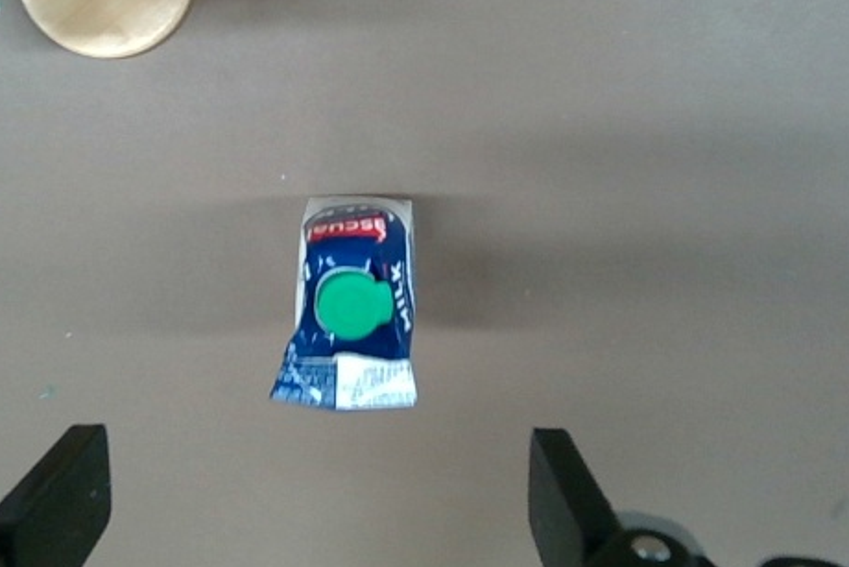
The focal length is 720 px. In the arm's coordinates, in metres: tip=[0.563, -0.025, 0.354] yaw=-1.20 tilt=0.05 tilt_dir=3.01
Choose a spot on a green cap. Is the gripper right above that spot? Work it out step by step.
Green cap: pixel (355, 303)
Where the gripper would land: (350, 287)
Gap right in the picture ≈ 0.002 m
Gap up in the picture ≈ -0.008 m
Picture right, in the arm's axes = (cos(yaw), sin(yaw)) = (cos(-1.20), sin(-1.20)) = (0.362, -0.932)
Picture up, in the arm's axes = (-sin(yaw), cos(yaw)) = (0.932, 0.362)
Move = gap right × picture right + gap up × picture up = 0.002 × (0.362, -0.932) + (-0.008) × (0.932, 0.362) = (-0.007, -0.005) m
Target = tip + move = (0.563, -0.025) + (-0.007, -0.005) = (0.556, -0.030) m
Distance to move = √((-0.007)² + (-0.005)²) = 0.009 m
Lined up (within 0.02 m)? 0.009 < 0.02, so yes
